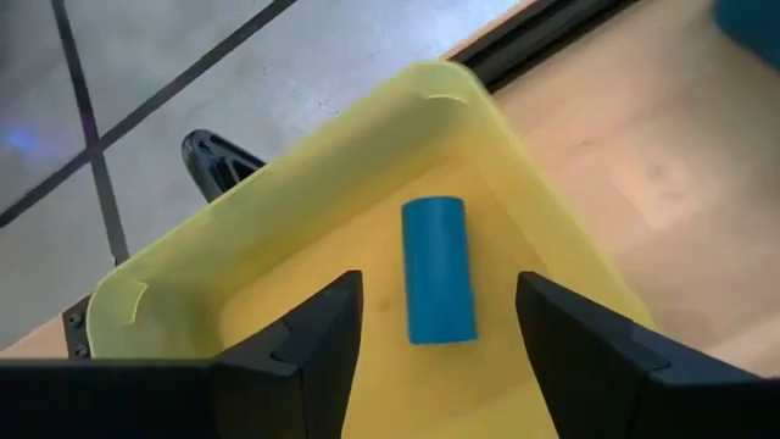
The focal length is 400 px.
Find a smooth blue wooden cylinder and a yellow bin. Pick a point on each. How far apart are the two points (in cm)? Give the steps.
Smooth blue wooden cylinder: pixel (440, 293), depth ~ 16.2 cm
Yellow bin: pixel (421, 142), depth ~ 17.6 cm
Difference across the image ~ 6.5 cm
Depth difference = 17.6 - 16.2 = 1.4 cm
Straight-line distance = sqrt(difference across the image**2 + depth difference**2) = sqrt(6.5**2 + 1.4**2) = 6.6 cm
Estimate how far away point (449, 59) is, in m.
0.203
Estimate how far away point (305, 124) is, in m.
1.283
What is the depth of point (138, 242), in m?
1.370
